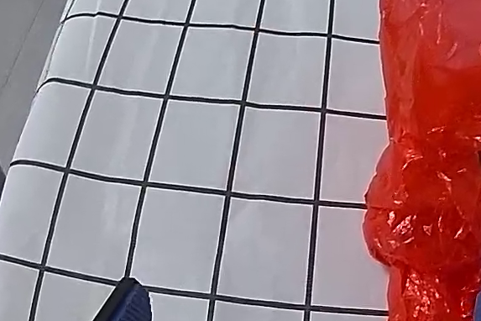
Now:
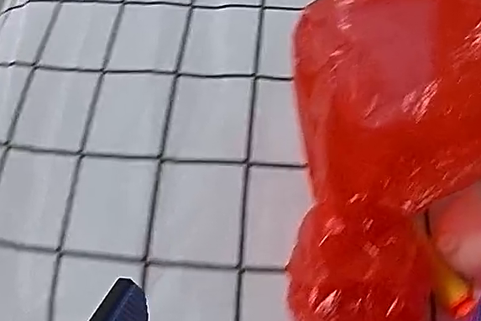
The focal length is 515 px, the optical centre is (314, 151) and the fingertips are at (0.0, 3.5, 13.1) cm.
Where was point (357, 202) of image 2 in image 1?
[435, 134]
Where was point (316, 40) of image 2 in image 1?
out of view
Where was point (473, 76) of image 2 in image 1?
out of view
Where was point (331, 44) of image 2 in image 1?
out of view
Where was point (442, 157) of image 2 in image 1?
out of view
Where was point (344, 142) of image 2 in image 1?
[427, 81]
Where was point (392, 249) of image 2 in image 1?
[463, 178]
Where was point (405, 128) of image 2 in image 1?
[479, 71]
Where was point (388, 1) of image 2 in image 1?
out of view
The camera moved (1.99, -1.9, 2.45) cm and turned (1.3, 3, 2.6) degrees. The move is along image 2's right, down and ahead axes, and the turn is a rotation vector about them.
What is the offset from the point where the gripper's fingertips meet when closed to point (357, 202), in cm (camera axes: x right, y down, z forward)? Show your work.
Match in image 1: (435, 134)
Lens distortion: small
With the camera's turn undone = (435, 134) rotated by (-1.3, -3, -2.6) degrees = (406, 141)
Shift in y = 141 - 202 = -61 px
Pixels from centre = 141 - 151 = -10 px
Depth = (focal length * move down - pixels from centre * move ahead) / shift = (515 * (-1.9) - (-10) * 2.45) / (-61) = (-978.5 - (-24.5)) / (-61) = -954 / (-61) = 15.6 cm
Right of the camera = (x - centre x) * depth / focal length = (357 - 314) * 15.6 / 515 = 1.3 cm
Down from the camera = (y - centre y) * depth / focal length = (202 - 151) * 15.6 / 515 = 1.5 cm
From the fingertips = (right, down, depth) - fingertips = (1.3, 1.5, 15.6) - (0.0, 3.5, 13.1) = (1.3, -2.0, 2.5) cm
Would closing now pinch that exact spot? no
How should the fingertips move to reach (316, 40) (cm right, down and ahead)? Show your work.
Match in image 1: out of view, so can't triangulate
Estimated depth ~ 15.0 cm
Right of the camera = (x - centre x) * depth / focal length = (316 - 314) * 15.0 / 515 = 0.1 cm
Down from the camera = (y - centre y) * depth / focal length = (40 - 151) * 15.0 / 515 = -3.2 cm
From the fingertips = (right, down, depth) - fingertips = (0.1, -3.2, 15.0) - (0.0, 3.5, 13.1) = (0.1, -6.7, 1.9) cm
Would closing now pinch that exact spot? no
